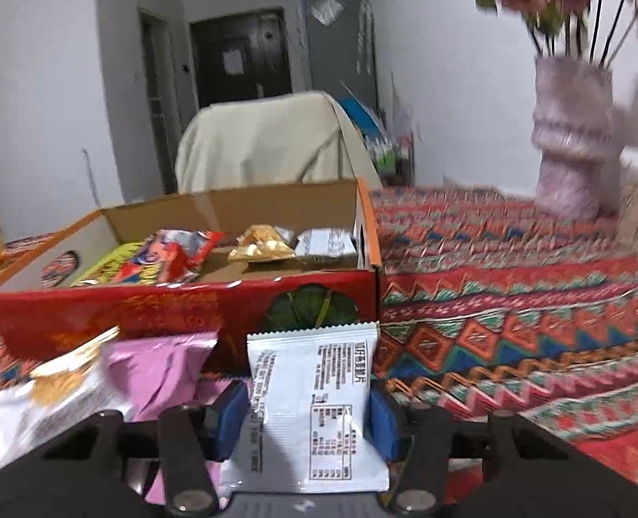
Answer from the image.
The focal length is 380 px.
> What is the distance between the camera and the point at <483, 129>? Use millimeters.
roughly 1029 millimeters
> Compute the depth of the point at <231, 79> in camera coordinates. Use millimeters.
roughly 4207 millimeters
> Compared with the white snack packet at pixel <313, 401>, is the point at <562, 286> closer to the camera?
no
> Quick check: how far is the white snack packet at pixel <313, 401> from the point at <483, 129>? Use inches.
roughly 44.4 inches
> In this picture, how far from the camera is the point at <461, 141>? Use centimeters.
roughly 122.3 centimeters
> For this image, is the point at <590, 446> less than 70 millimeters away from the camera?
no
